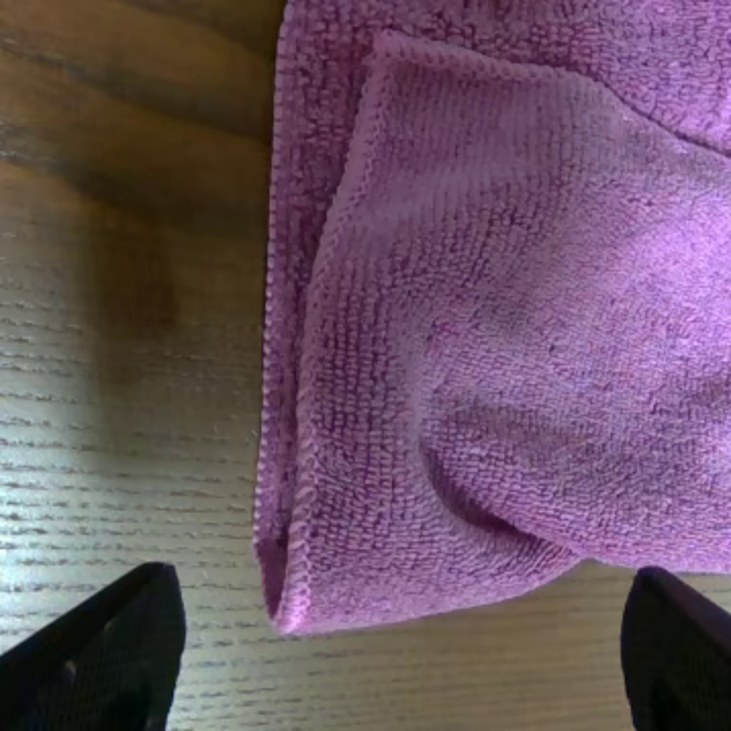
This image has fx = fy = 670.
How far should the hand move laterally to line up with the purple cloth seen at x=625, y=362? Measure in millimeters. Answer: right 52
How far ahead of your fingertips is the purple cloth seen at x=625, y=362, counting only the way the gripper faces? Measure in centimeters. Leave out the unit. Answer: 6.4
